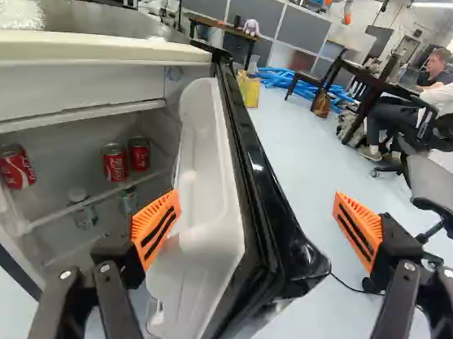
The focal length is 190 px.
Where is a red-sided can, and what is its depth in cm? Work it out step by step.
Position in the image: (139, 151)
Endpoints: (139, 136), (139, 171)
Span in pixels = 171 - 136 = 35 px
Physical span ≈ 10.7 cm
Distance from the camera = focal length · physical span / span in pixels = 190 · 10.7 / 35 = 58.1 cm
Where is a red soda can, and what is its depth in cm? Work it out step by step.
Position in the image: (114, 155)
Endpoints: (112, 142), (116, 182)
Span in pixels = √((116 - 112)² + (182 - 142)²) = 40 px
Physical span ≈ 11.4 cm
Distance from the camera = focal length · physical span / span in pixels = 190 · 11.4 / 40 = 54.1 cm
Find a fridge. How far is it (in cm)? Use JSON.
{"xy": [74, 93], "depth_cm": 35.3}
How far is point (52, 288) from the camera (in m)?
0.092
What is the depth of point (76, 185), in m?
0.580
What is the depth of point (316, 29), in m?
3.277
